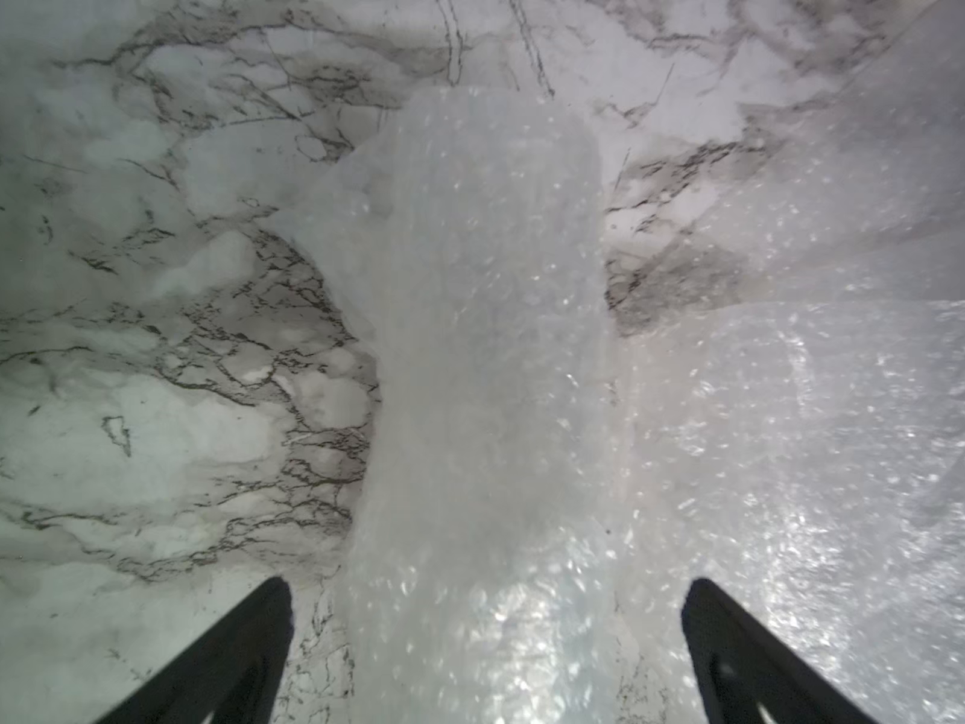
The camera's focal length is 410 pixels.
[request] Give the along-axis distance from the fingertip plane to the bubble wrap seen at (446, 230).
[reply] 6.0 cm
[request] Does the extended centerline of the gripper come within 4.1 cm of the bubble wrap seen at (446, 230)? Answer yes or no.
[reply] No
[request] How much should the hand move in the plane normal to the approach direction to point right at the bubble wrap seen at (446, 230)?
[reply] Left: 1.0 cm / up: 6.9 cm
